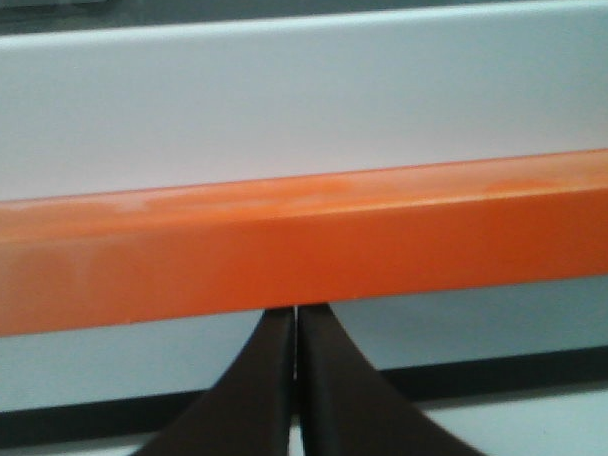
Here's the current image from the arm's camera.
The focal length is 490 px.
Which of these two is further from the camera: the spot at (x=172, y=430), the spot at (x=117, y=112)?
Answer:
spot at (x=117, y=112)
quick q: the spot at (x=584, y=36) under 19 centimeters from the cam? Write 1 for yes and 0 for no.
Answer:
1
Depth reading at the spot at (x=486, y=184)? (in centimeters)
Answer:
11.3
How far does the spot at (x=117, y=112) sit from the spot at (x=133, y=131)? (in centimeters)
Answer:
0.5
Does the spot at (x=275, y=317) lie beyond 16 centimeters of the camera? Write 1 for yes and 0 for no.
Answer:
0
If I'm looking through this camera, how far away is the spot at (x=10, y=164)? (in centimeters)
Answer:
11.2
